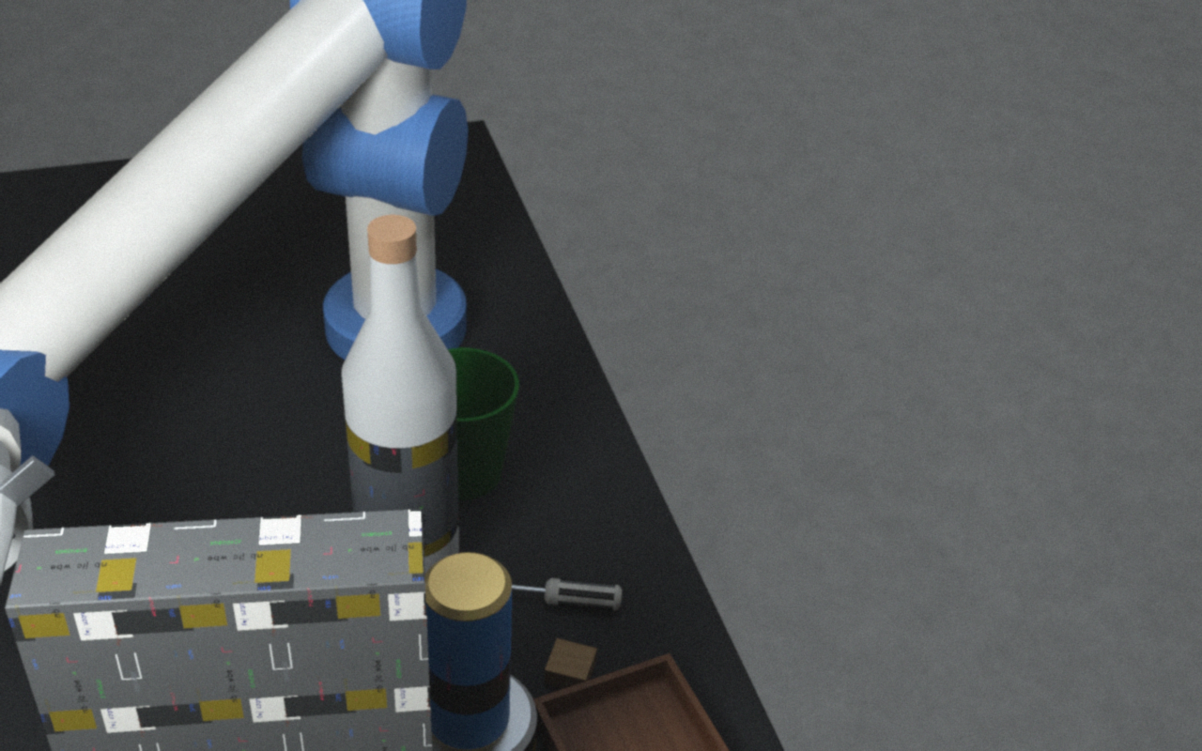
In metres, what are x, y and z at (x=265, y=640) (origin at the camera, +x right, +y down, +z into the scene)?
(-0.165, 0.130, 0.700)

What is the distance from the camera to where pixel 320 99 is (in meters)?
1.032

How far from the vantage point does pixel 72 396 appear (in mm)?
1198

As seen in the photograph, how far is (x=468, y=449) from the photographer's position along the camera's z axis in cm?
108.3

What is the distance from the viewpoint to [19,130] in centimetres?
300.6

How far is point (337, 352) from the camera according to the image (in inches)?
49.24

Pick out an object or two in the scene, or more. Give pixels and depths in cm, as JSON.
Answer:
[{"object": "block", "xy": [569, 664], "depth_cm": 99.0}, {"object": "bottle", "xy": [402, 398], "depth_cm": 92.8}]

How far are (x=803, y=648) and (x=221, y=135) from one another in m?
1.314

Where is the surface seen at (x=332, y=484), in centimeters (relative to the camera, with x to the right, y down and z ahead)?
(-21.3, 8.7, 113.4)

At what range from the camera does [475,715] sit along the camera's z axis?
2.893 ft

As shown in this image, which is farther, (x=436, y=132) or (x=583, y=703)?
(x=436, y=132)

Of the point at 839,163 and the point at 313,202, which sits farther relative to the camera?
the point at 839,163

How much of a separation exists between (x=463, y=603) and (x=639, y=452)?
1.238ft

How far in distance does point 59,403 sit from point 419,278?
1.124 ft

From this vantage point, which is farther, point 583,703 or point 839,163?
point 839,163

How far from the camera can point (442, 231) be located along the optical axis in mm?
1414

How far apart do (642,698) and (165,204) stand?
473 mm

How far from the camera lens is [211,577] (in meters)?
0.682
